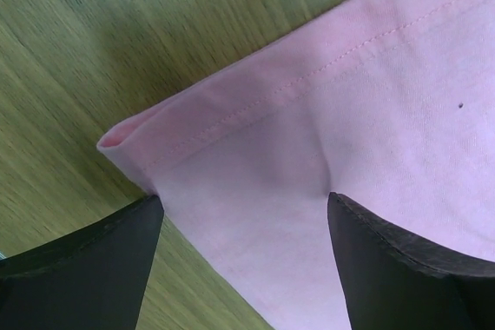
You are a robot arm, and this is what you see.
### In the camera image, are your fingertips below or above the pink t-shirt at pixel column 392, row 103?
below

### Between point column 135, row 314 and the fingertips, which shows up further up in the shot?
the fingertips

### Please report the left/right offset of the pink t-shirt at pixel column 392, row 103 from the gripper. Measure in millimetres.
60 mm to the right

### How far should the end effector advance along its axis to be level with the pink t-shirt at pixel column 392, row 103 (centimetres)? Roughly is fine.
2 cm

